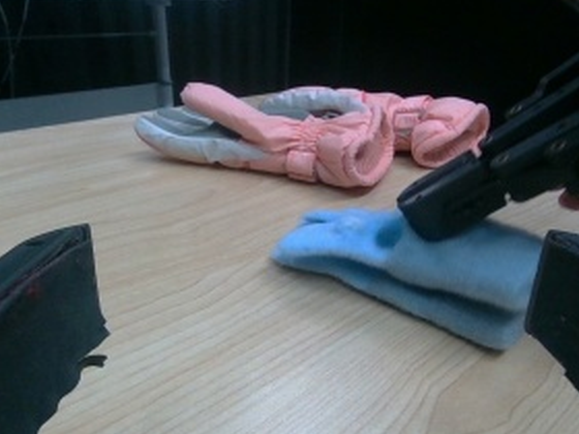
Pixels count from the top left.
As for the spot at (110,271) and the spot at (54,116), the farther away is the spot at (54,116).
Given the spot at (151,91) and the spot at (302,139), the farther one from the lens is the spot at (151,91).
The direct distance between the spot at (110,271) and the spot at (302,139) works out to 0.172 m.
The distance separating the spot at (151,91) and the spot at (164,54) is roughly 0.167 m.
